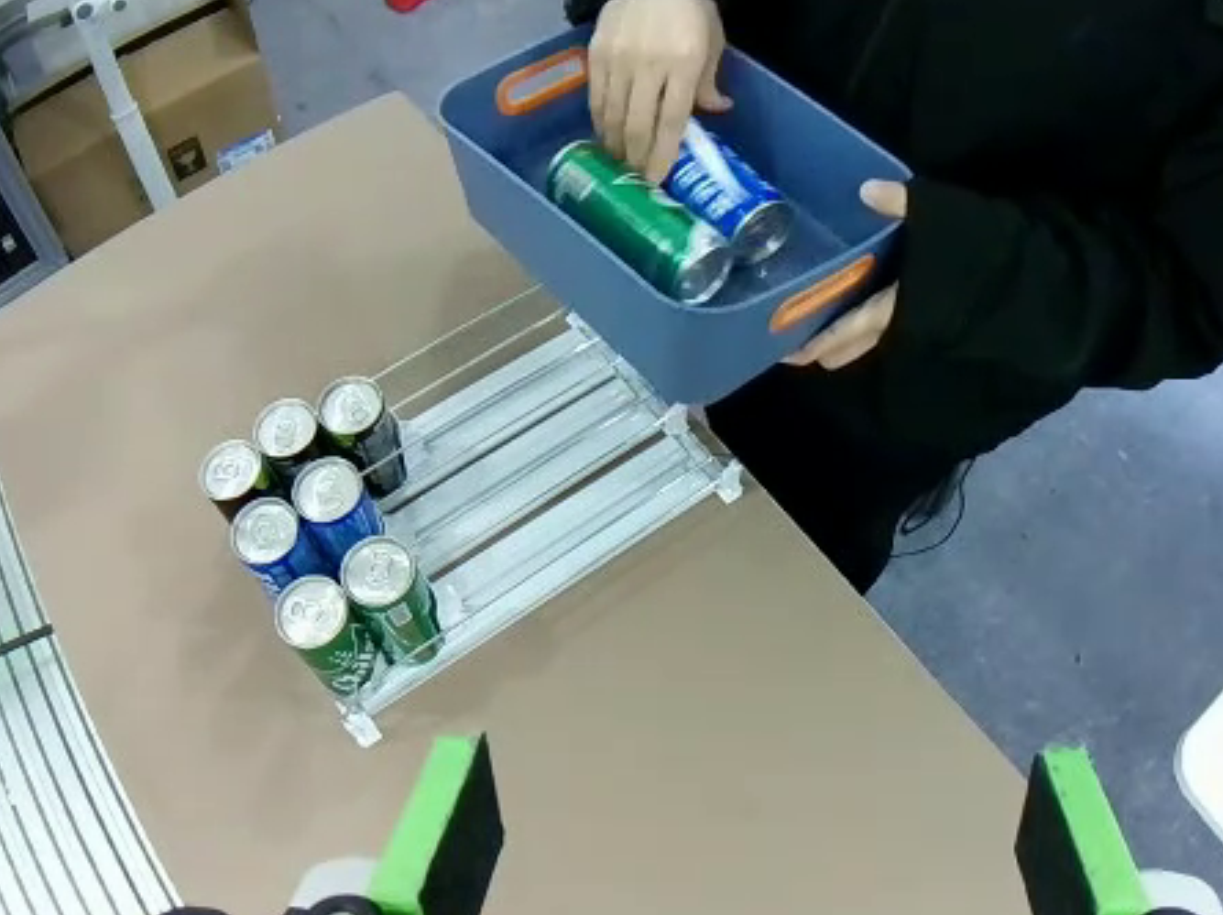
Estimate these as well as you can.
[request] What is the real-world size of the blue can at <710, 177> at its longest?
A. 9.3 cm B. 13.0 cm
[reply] A.
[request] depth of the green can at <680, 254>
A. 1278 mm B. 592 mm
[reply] B.
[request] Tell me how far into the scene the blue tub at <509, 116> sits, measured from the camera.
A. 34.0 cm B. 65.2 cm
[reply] B.
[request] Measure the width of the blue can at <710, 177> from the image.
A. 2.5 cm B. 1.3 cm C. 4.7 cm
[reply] C.
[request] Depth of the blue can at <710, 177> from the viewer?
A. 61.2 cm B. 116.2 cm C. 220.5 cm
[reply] A.
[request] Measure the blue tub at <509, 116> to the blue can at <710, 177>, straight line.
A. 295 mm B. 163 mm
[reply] B.
